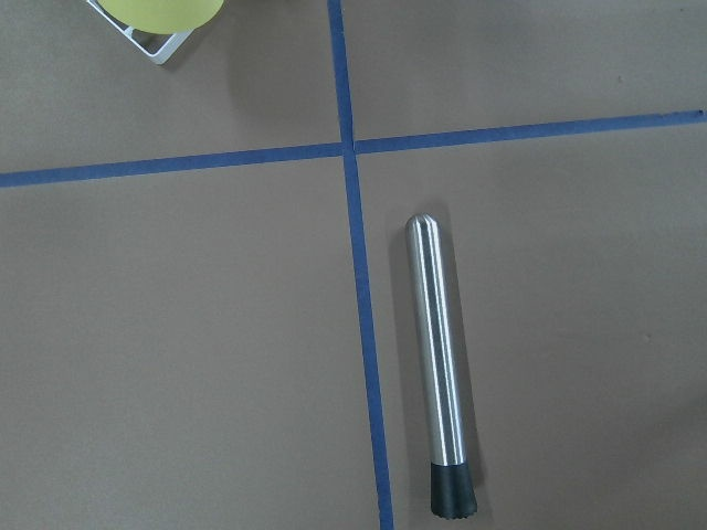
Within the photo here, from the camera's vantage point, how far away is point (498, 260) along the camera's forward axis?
0.376m

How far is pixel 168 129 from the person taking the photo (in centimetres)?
36.9

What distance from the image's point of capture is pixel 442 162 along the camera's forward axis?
0.375 metres

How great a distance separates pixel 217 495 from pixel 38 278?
20.0 centimetres

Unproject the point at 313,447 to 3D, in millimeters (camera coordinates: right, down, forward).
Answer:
(-29, 130, 370)

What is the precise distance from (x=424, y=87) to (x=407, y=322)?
0.172m

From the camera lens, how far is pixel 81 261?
0.366 m

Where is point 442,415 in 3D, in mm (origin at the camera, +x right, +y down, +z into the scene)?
(61, 103, 357)

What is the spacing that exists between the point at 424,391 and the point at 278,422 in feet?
0.351

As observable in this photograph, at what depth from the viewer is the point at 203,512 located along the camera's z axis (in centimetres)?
36.7

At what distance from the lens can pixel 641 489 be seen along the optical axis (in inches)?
14.89

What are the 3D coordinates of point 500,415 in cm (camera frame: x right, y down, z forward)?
(10.7, 10.8, 37.5)

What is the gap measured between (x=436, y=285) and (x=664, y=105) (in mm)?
219

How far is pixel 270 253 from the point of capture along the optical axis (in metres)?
0.371

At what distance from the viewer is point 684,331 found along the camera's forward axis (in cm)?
38.0

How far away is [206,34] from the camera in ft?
1.214

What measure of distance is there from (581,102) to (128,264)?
0.351m

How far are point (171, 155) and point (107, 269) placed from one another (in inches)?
3.70
